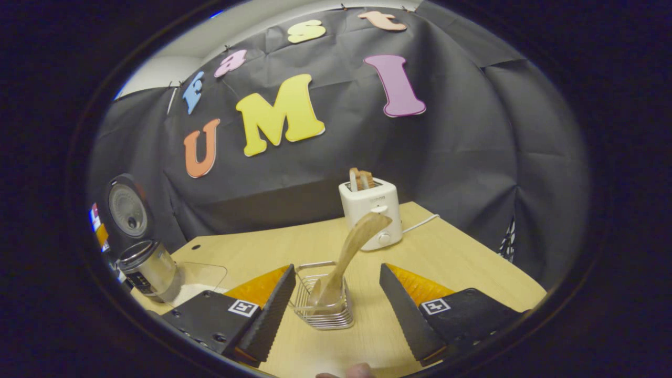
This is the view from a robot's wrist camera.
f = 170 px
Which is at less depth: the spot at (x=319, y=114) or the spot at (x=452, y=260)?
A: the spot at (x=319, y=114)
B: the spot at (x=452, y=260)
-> B: the spot at (x=452, y=260)
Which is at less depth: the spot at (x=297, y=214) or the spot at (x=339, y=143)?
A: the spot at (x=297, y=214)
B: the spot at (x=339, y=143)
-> B: the spot at (x=339, y=143)
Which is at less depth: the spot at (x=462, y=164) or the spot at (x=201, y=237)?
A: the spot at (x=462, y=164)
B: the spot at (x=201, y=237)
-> A: the spot at (x=462, y=164)
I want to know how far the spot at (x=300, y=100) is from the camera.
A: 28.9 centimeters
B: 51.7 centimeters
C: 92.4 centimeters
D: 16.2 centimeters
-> B: 51.7 centimeters
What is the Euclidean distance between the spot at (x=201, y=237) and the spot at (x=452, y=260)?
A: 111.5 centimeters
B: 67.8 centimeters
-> A: 111.5 centimeters
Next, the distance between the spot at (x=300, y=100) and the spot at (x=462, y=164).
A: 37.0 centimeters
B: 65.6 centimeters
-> B: 65.6 centimeters
